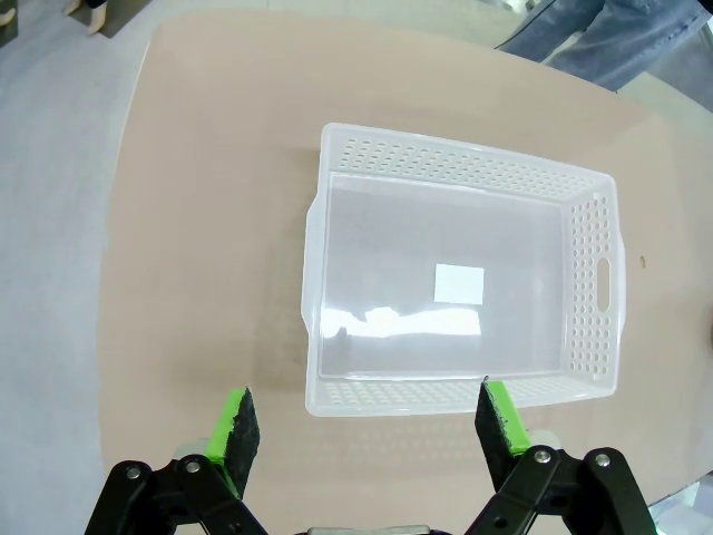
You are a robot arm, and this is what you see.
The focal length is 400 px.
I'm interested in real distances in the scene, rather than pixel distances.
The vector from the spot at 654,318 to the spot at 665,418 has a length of 151 mm.
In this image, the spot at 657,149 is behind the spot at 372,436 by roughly 99 mm.
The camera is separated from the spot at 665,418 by 419 mm.
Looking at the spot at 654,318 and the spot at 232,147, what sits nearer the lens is the spot at 232,147.
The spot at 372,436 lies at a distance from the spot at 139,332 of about 230 mm.
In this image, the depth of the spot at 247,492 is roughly 325 mm.
